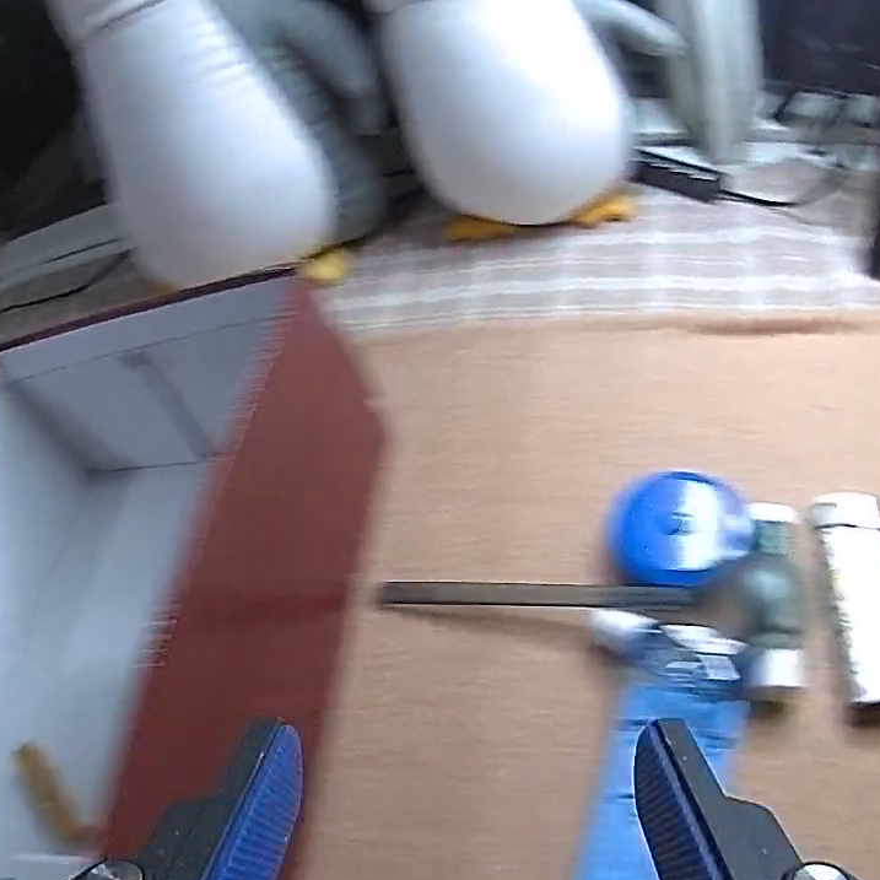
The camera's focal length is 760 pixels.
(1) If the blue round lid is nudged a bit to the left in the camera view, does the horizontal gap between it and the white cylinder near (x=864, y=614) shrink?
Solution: no
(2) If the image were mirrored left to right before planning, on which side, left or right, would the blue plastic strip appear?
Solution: left
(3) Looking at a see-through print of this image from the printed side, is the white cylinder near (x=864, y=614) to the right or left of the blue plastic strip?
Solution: right
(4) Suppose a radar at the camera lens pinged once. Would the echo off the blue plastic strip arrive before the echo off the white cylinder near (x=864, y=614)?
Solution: yes
